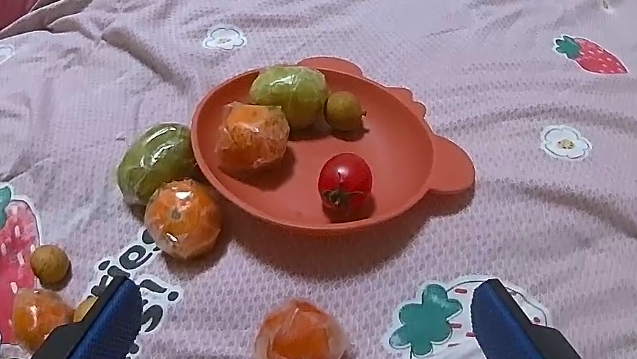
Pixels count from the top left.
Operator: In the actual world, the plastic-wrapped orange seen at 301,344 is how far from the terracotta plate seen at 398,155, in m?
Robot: Approximately 0.13 metres
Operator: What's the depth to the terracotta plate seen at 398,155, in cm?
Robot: Approximately 25 centimetres
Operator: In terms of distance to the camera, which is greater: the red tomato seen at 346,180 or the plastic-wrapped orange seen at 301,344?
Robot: The red tomato
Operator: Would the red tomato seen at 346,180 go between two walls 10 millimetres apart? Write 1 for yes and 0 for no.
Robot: 0
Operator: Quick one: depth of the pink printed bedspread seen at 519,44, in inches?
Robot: Approximately 13 inches
